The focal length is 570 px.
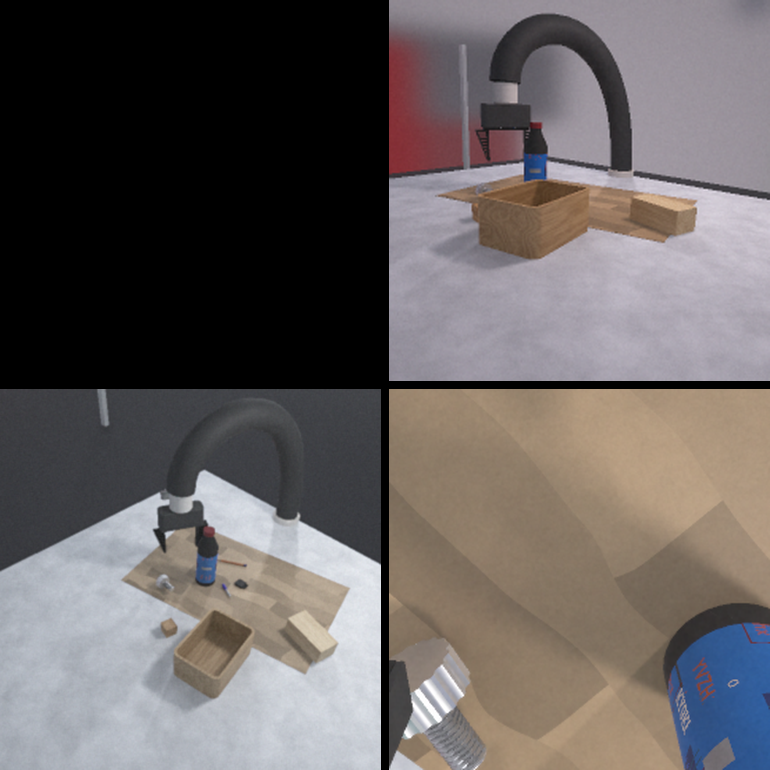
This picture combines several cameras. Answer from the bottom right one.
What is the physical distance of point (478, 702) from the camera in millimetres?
246

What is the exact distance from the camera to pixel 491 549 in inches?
8.38

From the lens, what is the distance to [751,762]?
15.8 centimetres

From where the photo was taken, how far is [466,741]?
0.227 m

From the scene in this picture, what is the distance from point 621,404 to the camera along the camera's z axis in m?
0.188

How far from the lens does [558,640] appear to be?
9.13 inches

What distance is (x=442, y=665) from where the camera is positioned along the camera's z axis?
206 mm

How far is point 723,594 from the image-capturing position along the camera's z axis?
8.75 inches
